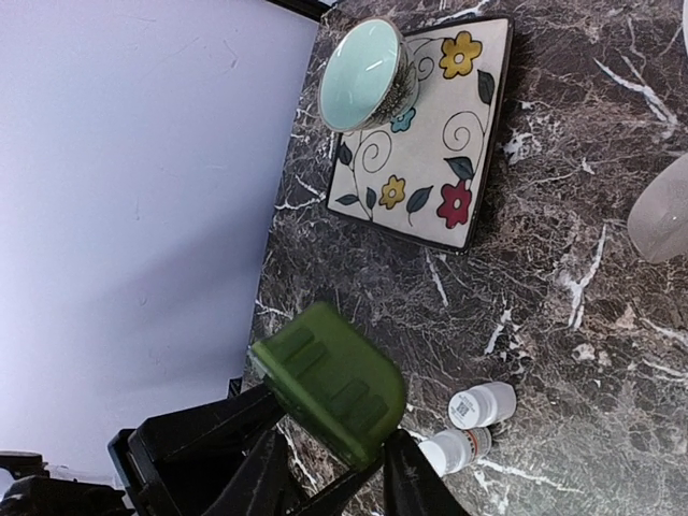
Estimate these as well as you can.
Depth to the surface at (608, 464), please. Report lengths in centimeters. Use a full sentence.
Relative to the camera, the surface at (608, 464) sits at a depth of 16.4 centimeters.

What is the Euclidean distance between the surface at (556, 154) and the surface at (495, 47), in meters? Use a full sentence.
A straight line from the surface at (556, 154) to the surface at (495, 47) would be 0.107 meters long.

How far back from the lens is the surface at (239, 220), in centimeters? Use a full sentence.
In this image, the depth of the surface at (239, 220) is roughly 60.8 centimeters.

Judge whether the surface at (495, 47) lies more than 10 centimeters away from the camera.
yep

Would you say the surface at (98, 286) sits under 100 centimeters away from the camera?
yep

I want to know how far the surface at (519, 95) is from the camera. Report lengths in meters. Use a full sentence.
From the viewpoint of this photo, the surface at (519, 95) is 0.250 meters away.

